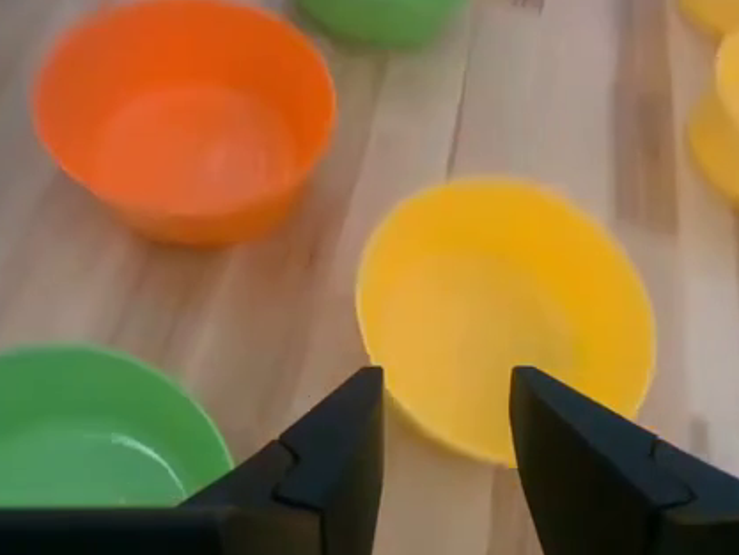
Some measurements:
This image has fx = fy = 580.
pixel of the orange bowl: 183,132
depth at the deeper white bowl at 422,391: No deeper white bowl in view
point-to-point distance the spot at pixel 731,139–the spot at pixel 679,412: 15.4 cm
